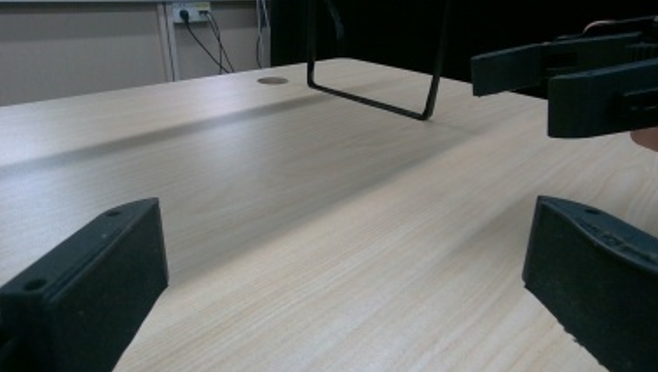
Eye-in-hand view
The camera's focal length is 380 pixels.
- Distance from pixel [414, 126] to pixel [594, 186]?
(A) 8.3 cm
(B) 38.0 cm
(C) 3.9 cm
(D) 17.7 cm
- D
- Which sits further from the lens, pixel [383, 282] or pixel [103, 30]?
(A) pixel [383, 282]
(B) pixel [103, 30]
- B
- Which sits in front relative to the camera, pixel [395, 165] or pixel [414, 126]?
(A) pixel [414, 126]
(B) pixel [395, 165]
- B
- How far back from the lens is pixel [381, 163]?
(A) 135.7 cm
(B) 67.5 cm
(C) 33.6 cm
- C
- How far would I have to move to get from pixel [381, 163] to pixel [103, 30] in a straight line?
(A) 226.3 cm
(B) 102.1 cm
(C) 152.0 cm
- C
